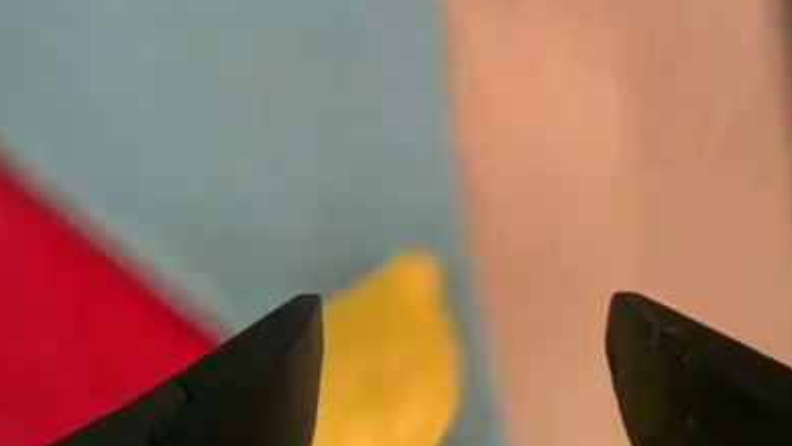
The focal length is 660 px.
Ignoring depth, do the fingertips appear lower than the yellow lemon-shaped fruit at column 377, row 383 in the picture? No.
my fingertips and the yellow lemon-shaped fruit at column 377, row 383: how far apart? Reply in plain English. 4.6 centimeters away.
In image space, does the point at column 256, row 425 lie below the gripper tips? Yes.
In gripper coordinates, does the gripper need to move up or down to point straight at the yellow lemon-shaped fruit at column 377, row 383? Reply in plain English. Go down.
